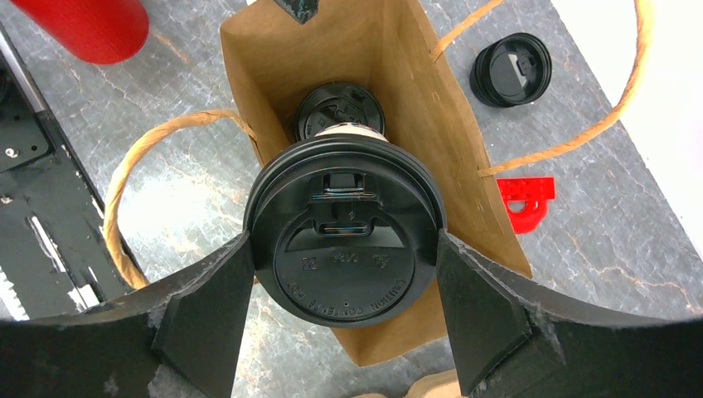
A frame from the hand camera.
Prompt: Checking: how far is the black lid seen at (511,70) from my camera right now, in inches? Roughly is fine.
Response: 19 inches

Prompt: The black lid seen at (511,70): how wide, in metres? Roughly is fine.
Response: 0.11 metres

